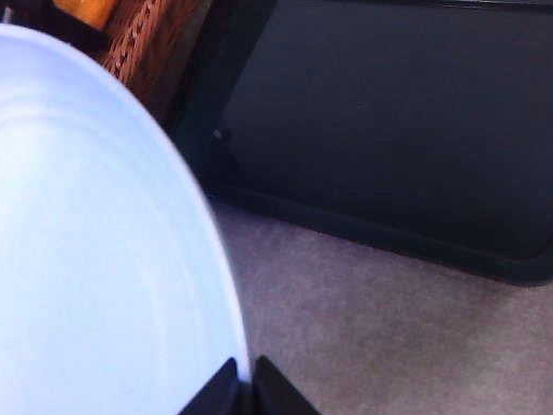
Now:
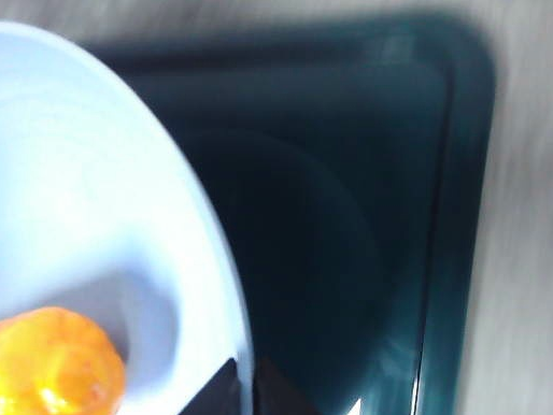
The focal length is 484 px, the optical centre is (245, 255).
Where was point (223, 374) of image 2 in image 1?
on the gripper
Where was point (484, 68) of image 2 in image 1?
out of view
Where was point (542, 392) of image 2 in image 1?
out of view
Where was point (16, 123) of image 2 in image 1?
out of view
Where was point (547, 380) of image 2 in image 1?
out of view
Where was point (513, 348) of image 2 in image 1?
out of view
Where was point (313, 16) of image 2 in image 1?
out of view
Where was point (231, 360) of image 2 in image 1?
on the gripper
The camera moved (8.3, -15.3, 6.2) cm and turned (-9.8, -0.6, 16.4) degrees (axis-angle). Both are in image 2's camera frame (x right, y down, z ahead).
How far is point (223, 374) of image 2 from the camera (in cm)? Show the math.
In image 1: it moves with the camera, so can't triangulate
Depth ≈ 10.8 cm
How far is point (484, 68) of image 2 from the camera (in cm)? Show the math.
In image 1: out of view, so can't triangulate
Depth ≈ 15.3 cm
